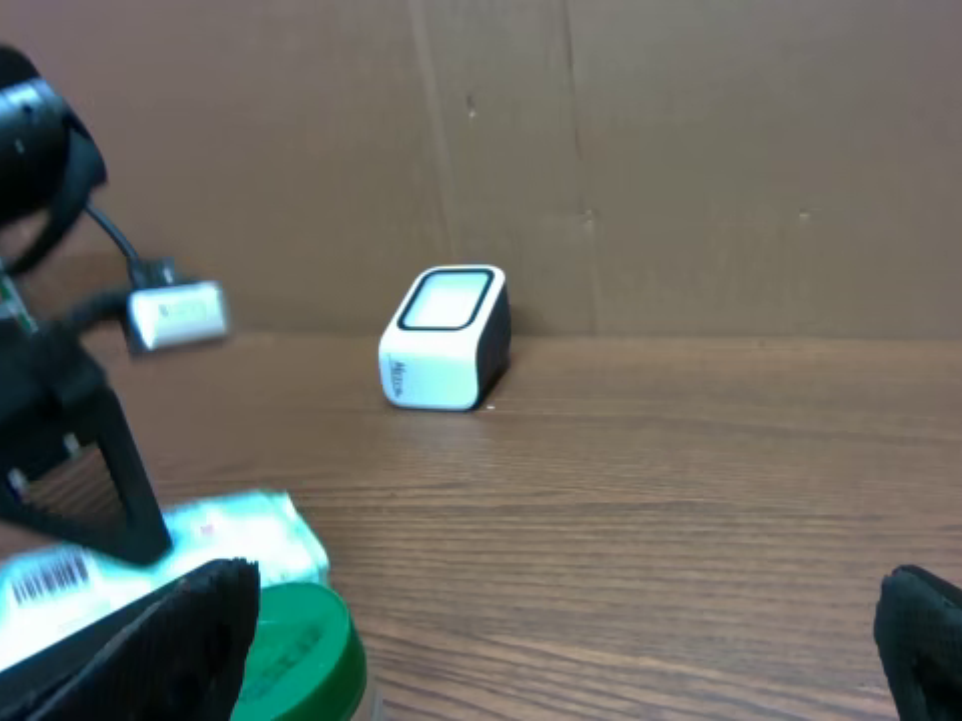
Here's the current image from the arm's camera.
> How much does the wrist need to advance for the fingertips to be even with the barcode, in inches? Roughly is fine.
about 6 inches
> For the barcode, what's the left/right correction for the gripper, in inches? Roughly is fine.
9 inches left
